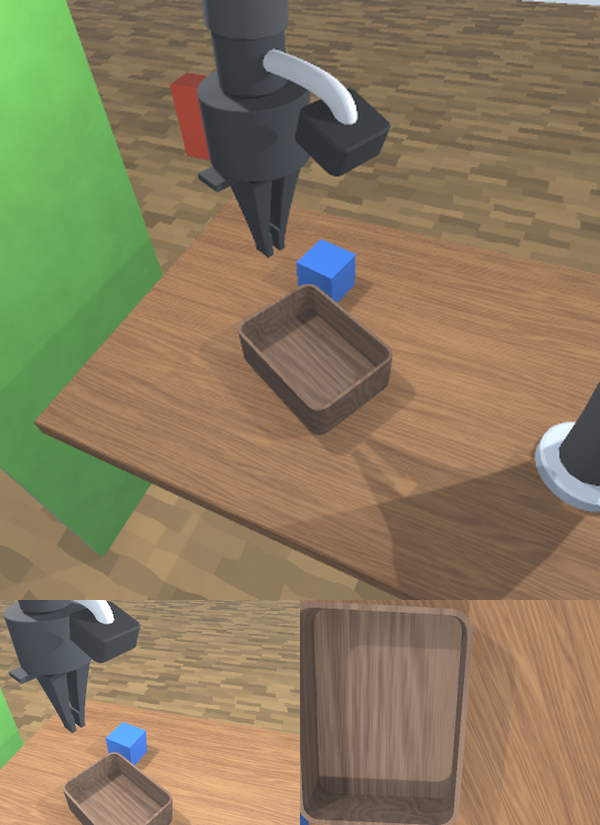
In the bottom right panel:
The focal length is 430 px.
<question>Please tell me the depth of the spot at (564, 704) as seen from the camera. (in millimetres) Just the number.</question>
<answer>363</answer>
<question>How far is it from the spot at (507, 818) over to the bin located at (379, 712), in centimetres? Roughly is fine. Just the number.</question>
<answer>15</answer>
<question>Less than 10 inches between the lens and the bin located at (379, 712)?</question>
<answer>no</answer>
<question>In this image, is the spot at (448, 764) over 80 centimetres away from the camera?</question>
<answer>no</answer>
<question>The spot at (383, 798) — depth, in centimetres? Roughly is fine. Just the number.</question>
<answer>36</answer>
